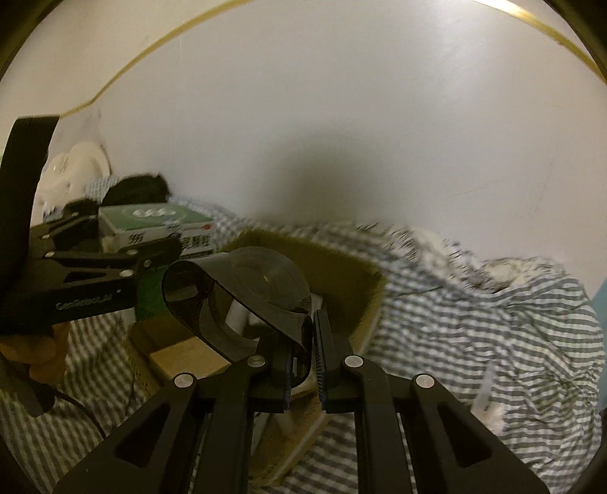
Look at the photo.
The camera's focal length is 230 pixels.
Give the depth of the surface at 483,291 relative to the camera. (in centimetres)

Roughly 33.1 centimetres.

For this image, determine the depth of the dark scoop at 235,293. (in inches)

Somewhere near 3.6 inches.

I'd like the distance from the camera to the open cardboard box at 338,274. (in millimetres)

The depth is 320 millimetres.

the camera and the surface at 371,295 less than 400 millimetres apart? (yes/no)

Yes.

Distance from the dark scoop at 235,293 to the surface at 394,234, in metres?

My estimate is 0.372 metres.

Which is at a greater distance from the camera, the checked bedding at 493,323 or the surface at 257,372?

The more distant is the checked bedding at 493,323.

